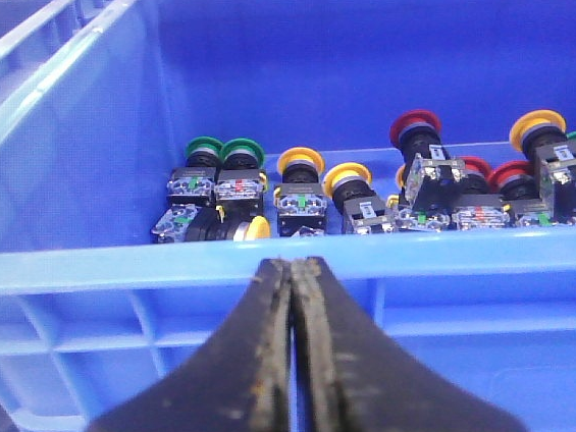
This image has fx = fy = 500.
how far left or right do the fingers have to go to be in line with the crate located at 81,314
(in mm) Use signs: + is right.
-58
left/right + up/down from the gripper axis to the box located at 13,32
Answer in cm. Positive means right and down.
[-16.5, -4.7]
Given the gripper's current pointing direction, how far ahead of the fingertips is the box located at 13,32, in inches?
8.9
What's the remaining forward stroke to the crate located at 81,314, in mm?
23
